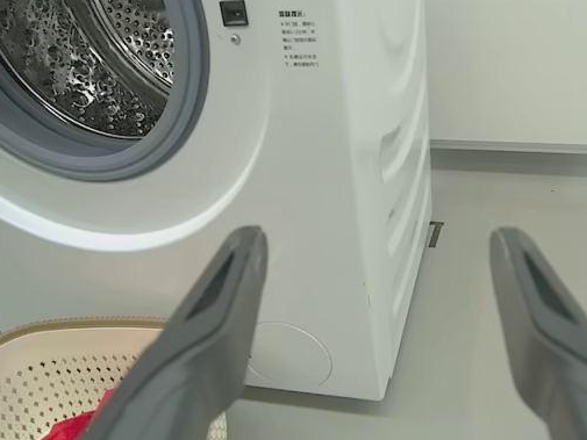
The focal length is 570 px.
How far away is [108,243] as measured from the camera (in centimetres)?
63.0

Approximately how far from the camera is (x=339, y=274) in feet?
1.808

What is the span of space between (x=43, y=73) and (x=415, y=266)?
1.793 feet

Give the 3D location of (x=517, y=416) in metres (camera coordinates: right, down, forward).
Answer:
(0.251, 0.221, 0.612)

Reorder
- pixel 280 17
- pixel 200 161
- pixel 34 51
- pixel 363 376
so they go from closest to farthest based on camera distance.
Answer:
pixel 280 17, pixel 200 161, pixel 363 376, pixel 34 51

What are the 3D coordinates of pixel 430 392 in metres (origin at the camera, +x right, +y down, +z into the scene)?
(0.162, 0.207, 0.663)

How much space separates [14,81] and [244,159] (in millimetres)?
319

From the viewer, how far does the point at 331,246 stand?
53.7cm

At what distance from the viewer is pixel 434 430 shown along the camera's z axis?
619 mm

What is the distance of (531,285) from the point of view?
3.75 inches

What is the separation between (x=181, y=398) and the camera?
0.074 metres

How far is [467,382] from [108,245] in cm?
44.4

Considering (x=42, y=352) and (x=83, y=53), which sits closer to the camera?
(x=42, y=352)

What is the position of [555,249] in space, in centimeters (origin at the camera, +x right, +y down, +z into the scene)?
(41.3, 4.4, 86.6)

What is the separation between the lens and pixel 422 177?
2.849 ft

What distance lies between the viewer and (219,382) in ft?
0.283

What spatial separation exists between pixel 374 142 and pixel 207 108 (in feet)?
0.520

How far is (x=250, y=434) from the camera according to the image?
655 mm

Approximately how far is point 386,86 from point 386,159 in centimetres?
7.6

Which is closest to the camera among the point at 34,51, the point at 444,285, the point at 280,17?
the point at 280,17

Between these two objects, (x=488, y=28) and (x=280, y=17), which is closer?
(x=280, y=17)
